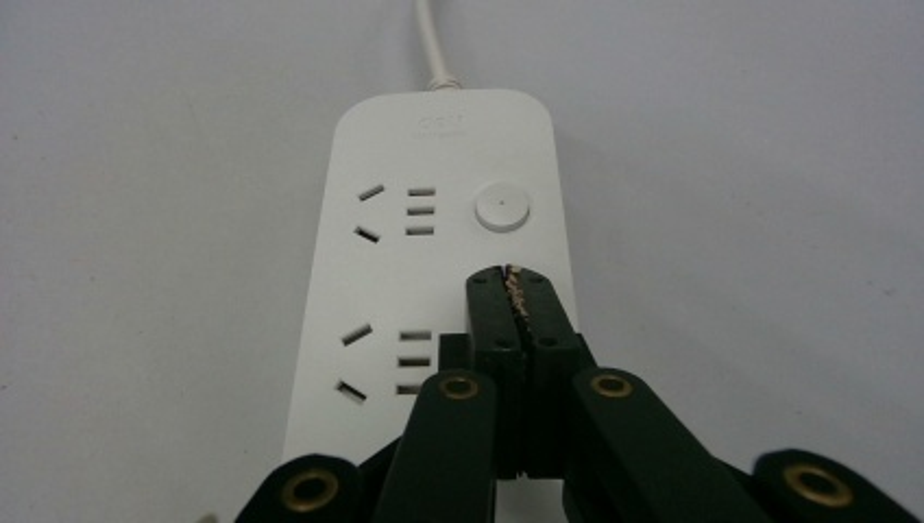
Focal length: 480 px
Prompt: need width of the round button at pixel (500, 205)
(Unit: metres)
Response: 0.014 metres

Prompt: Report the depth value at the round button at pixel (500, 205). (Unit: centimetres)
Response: 12.3 centimetres

